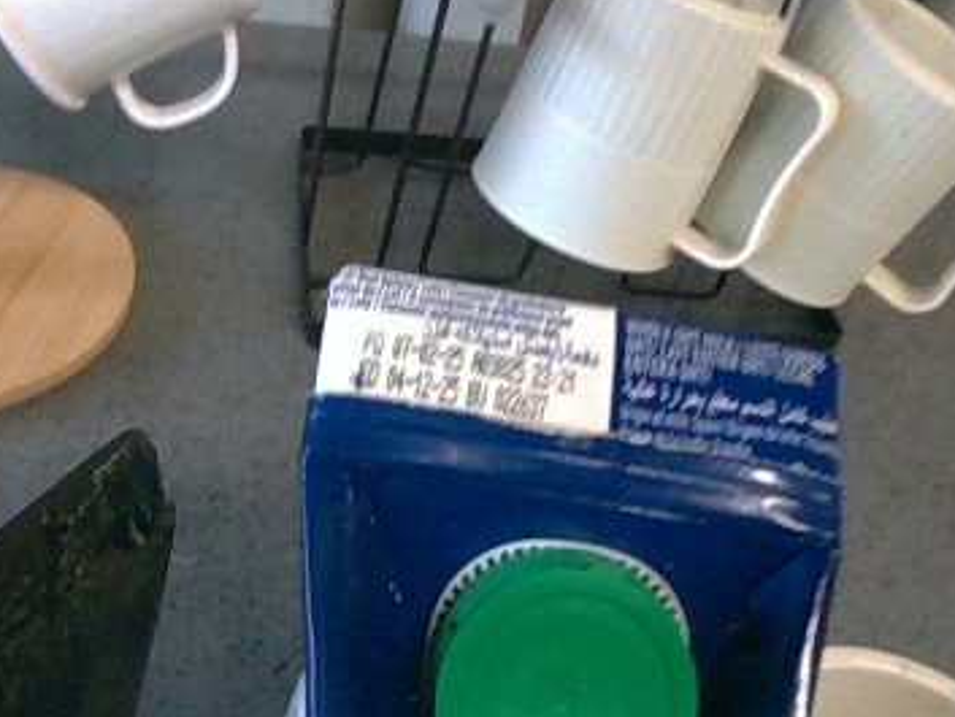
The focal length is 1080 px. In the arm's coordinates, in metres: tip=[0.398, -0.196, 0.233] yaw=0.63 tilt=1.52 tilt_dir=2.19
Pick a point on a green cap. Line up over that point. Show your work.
Green cap: at (561, 694)
Going straight down, the gripper lands at: (521, 629)
Error right in the picture ≈ 0.005 m
Error up in the picture ≈ -0.004 m
Picture right, in the arm's axes = (cos(yaw), sin(yaw)) = (cos(0.63), sin(0.63)) = (0.808, 0.589)
Picture up, in the arm's axes = (-sin(yaw), cos(yaw)) = (-0.589, 0.808)
Move = error right * picture right + error up * picture up = 0.005 * (0.808, 0.589) + (-0.004) * (-0.589, 0.808) = (0.006, 0.000) m
New position = tip + move = (0.398, -0.196) + (0.006, 0.000) = (0.404, -0.196) m
Distance to move = sqrt(0.006^2 + 0.000^2) = 0.006 m
Lined up already (within 0.02 m)? 0.006 < 0.02, so yes
